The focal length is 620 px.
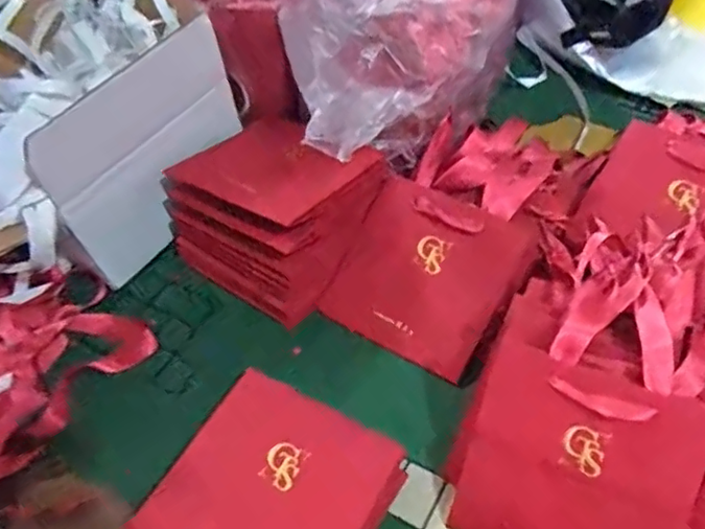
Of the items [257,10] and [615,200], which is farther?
[257,10]

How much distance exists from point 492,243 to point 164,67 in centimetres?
29.6

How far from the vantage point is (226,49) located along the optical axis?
0.582 meters

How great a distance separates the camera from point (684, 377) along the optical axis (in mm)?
379

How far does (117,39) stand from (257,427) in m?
0.373

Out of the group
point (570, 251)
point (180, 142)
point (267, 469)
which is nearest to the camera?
point (267, 469)

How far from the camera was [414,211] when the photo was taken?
0.528 metres

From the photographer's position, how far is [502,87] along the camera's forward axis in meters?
0.695

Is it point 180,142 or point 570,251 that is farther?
point 180,142

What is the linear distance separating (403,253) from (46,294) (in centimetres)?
31.2

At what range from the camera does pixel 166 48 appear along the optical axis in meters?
0.489

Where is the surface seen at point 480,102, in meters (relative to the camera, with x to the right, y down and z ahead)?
(0.137, -0.172, 0.652)

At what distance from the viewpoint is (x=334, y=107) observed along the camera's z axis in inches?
17.97

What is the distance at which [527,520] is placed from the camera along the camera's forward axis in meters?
0.408

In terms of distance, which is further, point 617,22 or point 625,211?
point 617,22

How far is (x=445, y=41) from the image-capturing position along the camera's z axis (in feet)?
1.618

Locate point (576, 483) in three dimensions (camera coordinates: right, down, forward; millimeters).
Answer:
(145, 142, 394)

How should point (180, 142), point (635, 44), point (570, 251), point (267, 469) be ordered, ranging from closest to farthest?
1. point (267, 469)
2. point (570, 251)
3. point (180, 142)
4. point (635, 44)

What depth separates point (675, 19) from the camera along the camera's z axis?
0.710 m

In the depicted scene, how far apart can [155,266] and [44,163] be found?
0.464 ft

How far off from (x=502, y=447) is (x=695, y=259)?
222 mm

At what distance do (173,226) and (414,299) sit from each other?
0.770 feet

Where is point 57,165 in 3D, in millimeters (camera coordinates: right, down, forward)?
(-220, -74, 479)
